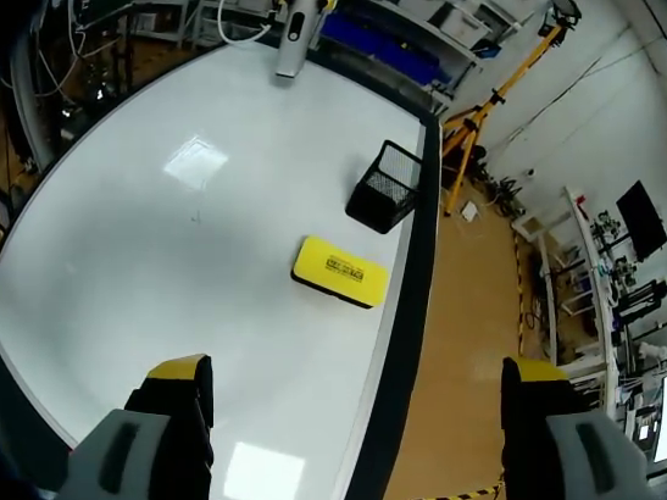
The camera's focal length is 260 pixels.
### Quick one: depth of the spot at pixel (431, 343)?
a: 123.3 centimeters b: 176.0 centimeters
a

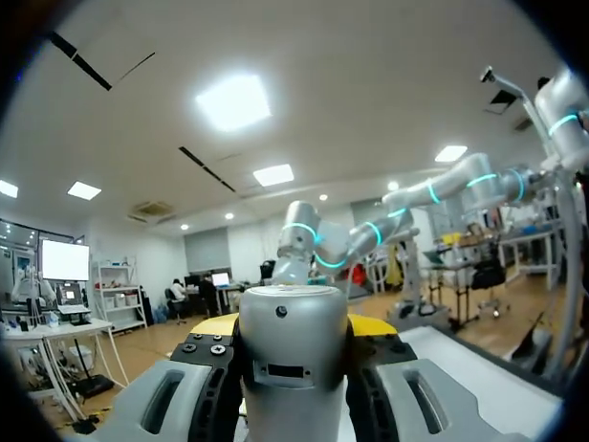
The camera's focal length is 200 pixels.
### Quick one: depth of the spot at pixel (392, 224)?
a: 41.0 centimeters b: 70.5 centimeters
b

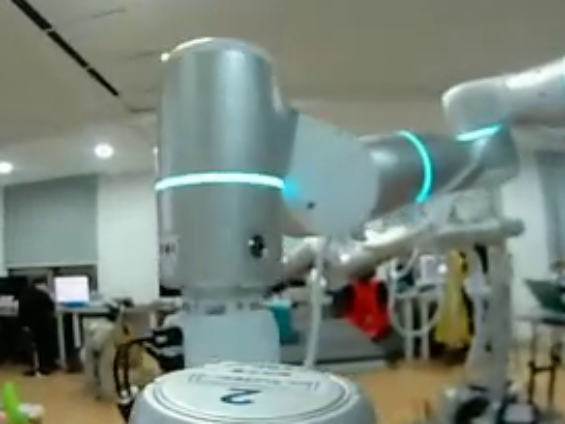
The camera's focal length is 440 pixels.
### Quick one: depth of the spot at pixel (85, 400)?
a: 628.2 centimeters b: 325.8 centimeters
b

